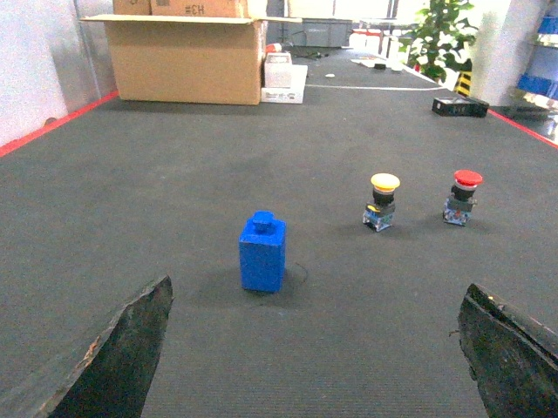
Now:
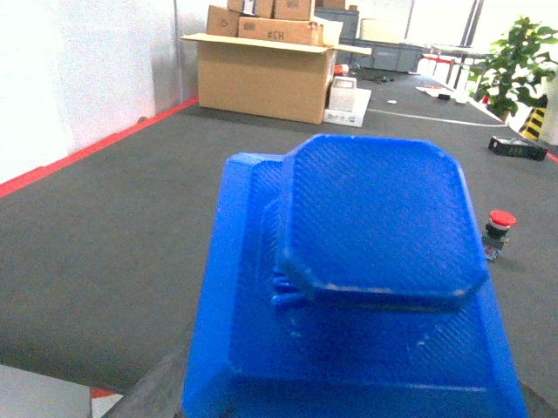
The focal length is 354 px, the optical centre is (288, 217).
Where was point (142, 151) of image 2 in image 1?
[51, 156]
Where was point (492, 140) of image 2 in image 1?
[435, 102]
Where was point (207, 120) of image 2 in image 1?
[131, 114]
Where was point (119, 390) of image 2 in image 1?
out of view
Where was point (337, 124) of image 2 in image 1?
[277, 103]
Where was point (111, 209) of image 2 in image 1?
[9, 231]
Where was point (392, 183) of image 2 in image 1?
moved
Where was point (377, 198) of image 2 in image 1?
moved
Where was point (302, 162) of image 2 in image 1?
moved
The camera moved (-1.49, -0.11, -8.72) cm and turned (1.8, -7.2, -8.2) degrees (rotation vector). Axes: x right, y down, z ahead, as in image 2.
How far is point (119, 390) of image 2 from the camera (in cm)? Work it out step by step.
Same point in image 1: out of view, so can't triangulate
Depth by eye ≈ 37.8 cm
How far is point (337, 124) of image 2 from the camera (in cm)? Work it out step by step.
Same point in image 1: (277, 103)
Lens distortion: small
Corrected for the turn = (277, 103) rotated by (-1.8, 7.2, 8.2) degrees = (337, 117)
Disparity in y = 117 - 124 = -7 px, too small to triangulate
Depth by eye ≈ 128.6 cm
